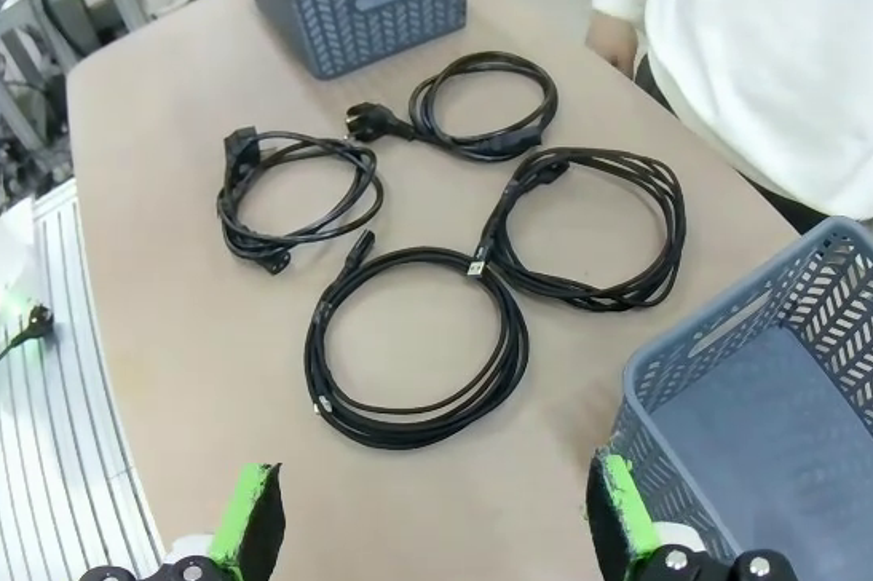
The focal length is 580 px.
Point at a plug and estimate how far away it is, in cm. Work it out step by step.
Location: (369, 120)
Endpoints: (345, 124), (401, 120)
Size in pixels = √((401 − 345)² + (124 − 120)²) = 56 px
True size ≈ 5.5 cm
Depth = focal length × true size / size in pixels = 580 × 5.5 / 56 = 57.0 cm
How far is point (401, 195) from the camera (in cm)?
51.7
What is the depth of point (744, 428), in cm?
37.8
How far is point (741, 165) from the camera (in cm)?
49.2
